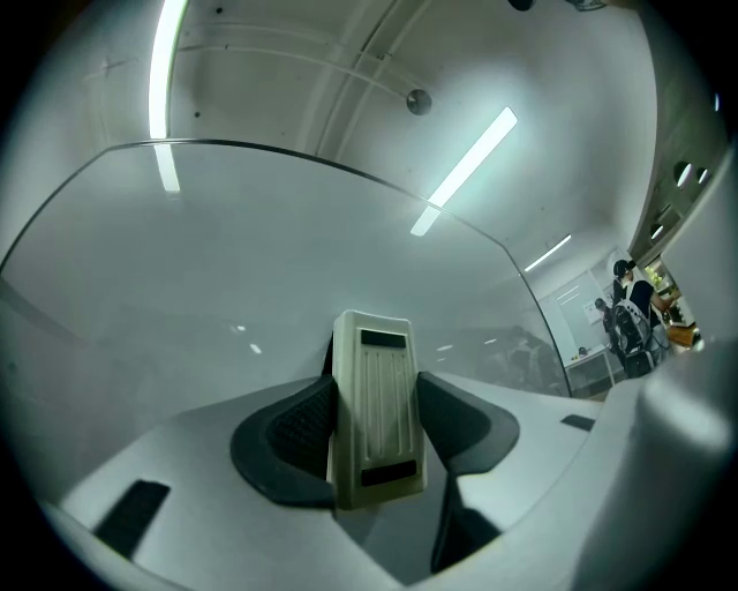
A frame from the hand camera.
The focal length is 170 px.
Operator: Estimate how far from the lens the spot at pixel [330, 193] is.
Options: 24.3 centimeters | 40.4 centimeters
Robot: 24.3 centimeters
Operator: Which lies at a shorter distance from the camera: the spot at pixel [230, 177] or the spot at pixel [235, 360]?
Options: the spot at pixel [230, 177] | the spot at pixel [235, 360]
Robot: the spot at pixel [235, 360]
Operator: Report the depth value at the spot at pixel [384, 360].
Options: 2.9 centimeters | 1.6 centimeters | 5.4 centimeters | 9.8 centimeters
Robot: 9.8 centimeters
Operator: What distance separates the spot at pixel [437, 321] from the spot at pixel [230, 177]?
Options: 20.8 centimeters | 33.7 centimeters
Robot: 33.7 centimeters
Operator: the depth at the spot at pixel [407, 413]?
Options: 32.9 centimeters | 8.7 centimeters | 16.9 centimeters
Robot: 8.7 centimeters
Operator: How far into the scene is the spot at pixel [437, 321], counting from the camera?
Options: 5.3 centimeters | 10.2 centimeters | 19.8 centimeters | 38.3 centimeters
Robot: 19.8 centimeters
